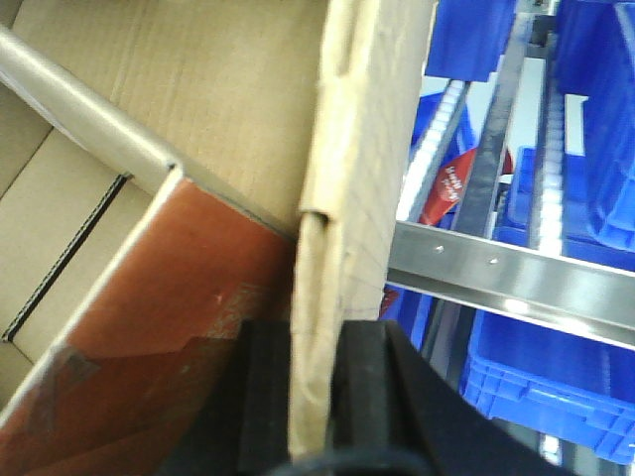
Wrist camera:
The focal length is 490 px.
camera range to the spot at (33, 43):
33.4 centimetres
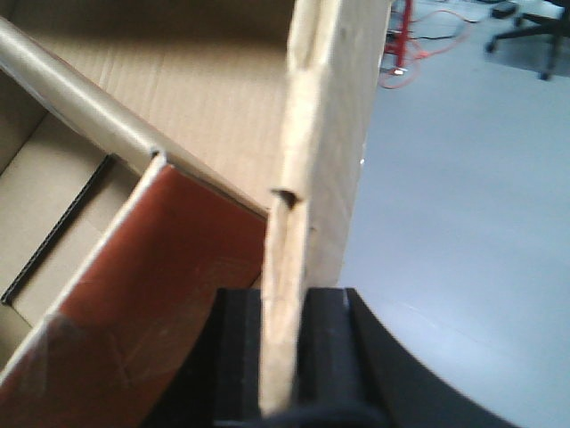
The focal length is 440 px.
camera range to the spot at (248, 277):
22.9 centimetres
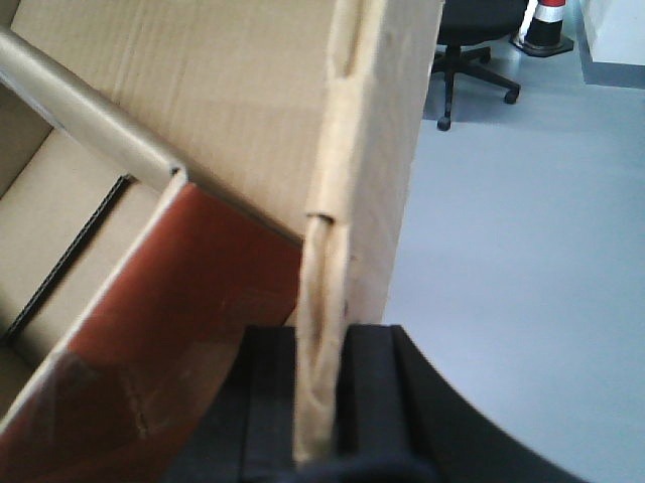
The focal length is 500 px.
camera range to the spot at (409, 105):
17.0 centimetres
